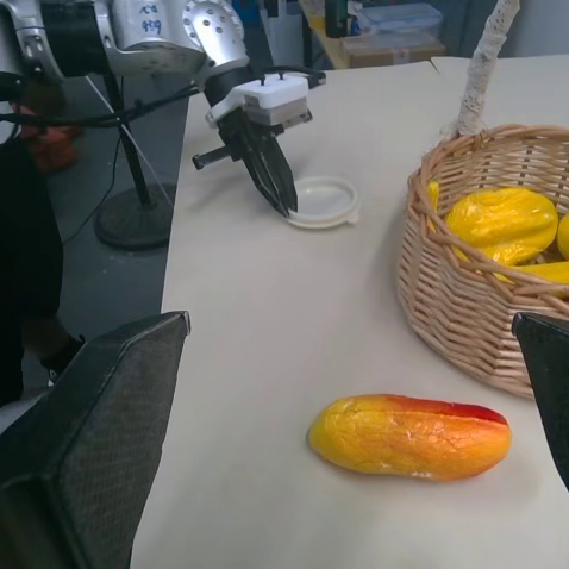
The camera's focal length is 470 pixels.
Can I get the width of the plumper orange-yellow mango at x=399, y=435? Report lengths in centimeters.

around 4 cm

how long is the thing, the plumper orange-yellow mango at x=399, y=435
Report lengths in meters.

around 0.11 m

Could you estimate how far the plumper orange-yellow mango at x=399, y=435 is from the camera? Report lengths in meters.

around 0.25 m

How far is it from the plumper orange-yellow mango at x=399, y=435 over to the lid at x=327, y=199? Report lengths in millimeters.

around 285 mm

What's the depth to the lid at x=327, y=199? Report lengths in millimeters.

around 478 mm

